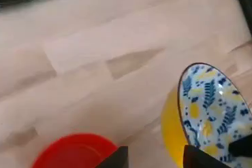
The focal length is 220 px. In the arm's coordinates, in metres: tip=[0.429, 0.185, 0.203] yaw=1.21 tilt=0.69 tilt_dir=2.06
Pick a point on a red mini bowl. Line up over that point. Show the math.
Red mini bowl: at (69, 166)
Going straight down, the gripper lands at: (70, 150)
Offset right in the picture ≈ -0.001 m
Offset up in the picture ≈ -0.021 m
Picture right, in the arm's axes = (cos(yaw), sin(yaw)) = (cos(1.21), sin(1.21)) = (0.353, 0.936)
Picture up, in the arm's axes = (-sin(yaw), cos(yaw)) = (-0.936, 0.353)
Move = offset right × picture right + offset up × picture up = -0.001 × (0.353, 0.936) + (-0.021) × (-0.936, 0.353) = (0.019, -0.008) m
New position = tip + move = (0.429, 0.185) + (0.019, -0.008) = (0.448, 0.177) m
Length of the move = √(0.019² + (-0.008)²) = 0.021 m
Lined up already (within 0.02 m)? 0.021 ≥ 0.02, so no
